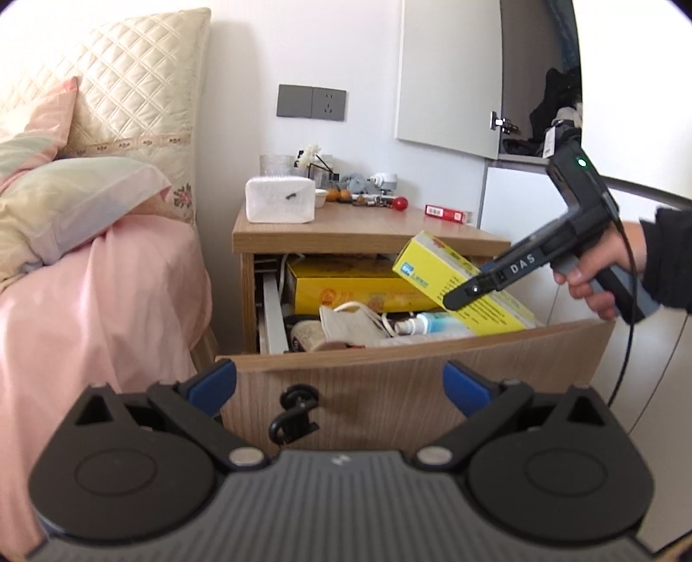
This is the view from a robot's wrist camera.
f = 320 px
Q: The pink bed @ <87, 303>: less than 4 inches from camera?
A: no
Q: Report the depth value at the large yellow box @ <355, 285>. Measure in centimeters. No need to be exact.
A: ~42 centimeters
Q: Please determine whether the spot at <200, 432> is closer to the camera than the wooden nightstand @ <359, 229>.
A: yes
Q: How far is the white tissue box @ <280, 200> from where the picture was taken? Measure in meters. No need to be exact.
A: ~0.40 meters
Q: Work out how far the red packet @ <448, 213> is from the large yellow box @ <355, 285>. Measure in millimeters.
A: ~284 millimeters
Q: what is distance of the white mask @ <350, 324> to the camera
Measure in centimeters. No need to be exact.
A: ~37 centimeters
